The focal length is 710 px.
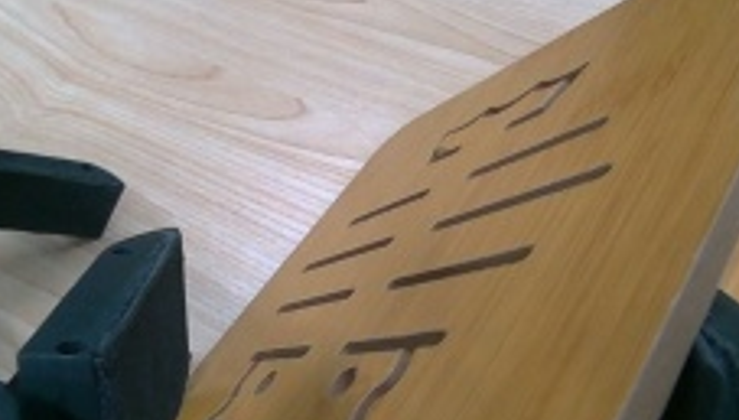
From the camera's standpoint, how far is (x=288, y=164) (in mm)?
233

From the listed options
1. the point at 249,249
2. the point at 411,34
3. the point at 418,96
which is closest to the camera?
the point at 249,249

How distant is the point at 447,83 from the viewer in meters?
0.25

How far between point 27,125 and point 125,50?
4.9 centimetres

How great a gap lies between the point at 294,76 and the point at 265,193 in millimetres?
56

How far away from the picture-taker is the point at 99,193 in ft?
0.68

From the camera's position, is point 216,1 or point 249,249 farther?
point 216,1

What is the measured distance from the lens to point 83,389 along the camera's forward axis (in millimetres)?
70

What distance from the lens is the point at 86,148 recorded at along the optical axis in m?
0.25

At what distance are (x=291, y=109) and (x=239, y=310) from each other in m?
0.08

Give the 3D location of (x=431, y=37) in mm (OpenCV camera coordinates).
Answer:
(22, -63, 268)

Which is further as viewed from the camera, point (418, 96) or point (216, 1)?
point (216, 1)

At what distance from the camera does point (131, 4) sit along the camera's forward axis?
11.77 inches

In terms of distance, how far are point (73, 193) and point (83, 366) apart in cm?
14.8

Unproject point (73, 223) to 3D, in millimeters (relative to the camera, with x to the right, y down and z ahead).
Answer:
(-91, 4, 210)

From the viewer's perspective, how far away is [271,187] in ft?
0.74

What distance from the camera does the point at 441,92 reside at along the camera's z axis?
24.9 centimetres
